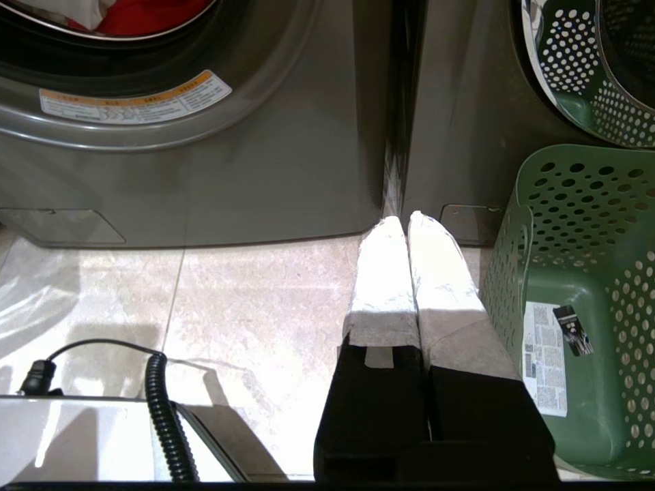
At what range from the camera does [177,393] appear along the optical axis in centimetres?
72.8

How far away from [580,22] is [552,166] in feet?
0.666

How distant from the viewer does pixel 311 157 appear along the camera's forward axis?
63.1 cm

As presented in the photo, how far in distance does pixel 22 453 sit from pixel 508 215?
596 millimetres

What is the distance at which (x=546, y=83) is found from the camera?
455mm

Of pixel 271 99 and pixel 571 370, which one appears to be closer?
pixel 271 99

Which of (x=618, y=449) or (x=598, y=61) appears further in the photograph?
(x=618, y=449)

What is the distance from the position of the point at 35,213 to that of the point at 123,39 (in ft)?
1.088

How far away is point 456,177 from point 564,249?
24.3 centimetres

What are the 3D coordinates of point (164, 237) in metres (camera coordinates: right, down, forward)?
(-0.284, -0.014, 0.808)

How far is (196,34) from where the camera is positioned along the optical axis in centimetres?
51.4

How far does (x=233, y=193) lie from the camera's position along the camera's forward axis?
69.7cm

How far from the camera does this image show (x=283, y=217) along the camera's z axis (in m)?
0.759

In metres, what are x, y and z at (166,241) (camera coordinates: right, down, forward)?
(-0.285, -0.008, 0.817)

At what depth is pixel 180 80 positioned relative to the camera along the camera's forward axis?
21.97 inches

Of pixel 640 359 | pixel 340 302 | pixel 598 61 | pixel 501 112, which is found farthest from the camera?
pixel 340 302

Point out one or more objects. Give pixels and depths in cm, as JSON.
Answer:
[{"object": "laundry basket", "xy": [647, 299], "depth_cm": 60.8}]

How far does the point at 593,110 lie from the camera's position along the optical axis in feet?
1.567
